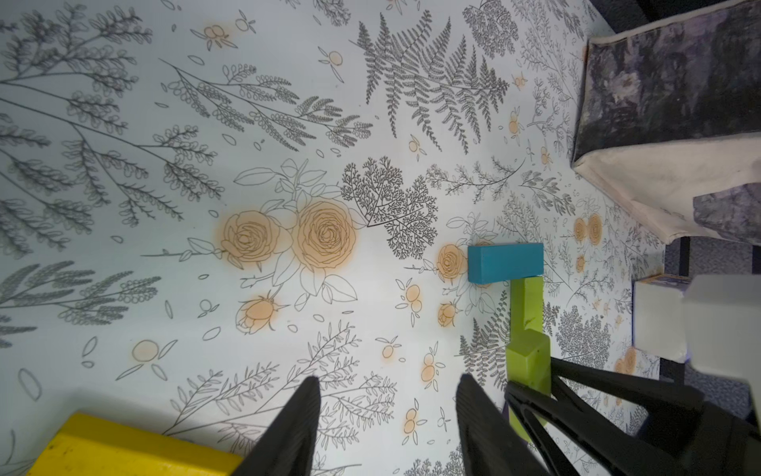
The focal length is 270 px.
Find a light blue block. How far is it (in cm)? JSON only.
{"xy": [498, 263], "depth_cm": 22.5}
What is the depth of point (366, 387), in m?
0.179
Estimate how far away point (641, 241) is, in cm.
42.5
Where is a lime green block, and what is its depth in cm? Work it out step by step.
Location: (527, 298)
Endpoints: (510, 304), (543, 304)
Size in pixels = 543 - 510 = 33 px
Physical size: about 3.3 cm
Depth = focal length * physical size / size in pixels = 270 * 3.3 / 33 = 27.0 cm
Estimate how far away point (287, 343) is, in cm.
15.3
